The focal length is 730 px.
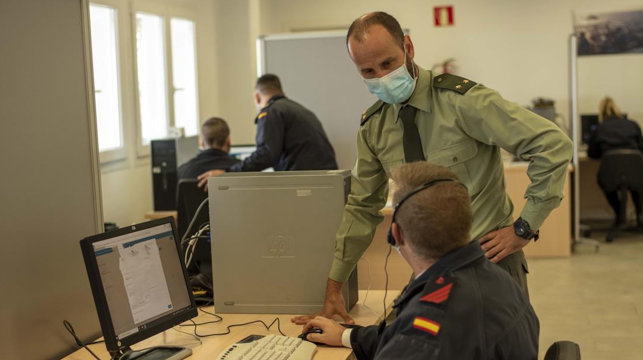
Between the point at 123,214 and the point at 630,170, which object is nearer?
the point at 123,214

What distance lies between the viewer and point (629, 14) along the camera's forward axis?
7664 millimetres

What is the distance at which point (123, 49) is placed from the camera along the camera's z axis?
213 inches

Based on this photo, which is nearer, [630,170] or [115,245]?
[115,245]

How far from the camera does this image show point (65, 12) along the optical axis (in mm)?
1912

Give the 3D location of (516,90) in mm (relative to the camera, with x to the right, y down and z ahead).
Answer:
(2102, -966, 7900)

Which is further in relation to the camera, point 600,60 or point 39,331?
point 600,60

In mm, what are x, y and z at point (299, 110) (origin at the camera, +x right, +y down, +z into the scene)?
(-144, -448, 4704)

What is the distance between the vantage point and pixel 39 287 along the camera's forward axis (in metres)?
1.83

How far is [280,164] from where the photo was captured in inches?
191

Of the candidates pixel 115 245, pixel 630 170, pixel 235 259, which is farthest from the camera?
pixel 630 170

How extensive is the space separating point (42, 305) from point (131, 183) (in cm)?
385

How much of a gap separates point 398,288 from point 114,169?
2.35 meters

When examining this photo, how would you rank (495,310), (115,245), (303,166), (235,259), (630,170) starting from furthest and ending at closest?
1. (630,170)
2. (303,166)
3. (235,259)
4. (115,245)
5. (495,310)

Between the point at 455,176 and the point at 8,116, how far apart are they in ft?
3.44

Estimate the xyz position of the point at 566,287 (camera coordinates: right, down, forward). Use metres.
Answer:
(1.79, 0.78, 5.37)

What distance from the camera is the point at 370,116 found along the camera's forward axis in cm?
221

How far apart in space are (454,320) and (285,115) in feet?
11.3

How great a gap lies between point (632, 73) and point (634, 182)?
5.00ft

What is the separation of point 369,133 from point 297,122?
252cm

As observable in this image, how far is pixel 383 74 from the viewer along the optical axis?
208cm

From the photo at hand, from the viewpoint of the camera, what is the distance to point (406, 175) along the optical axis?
57.9 inches

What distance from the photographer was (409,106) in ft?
7.00
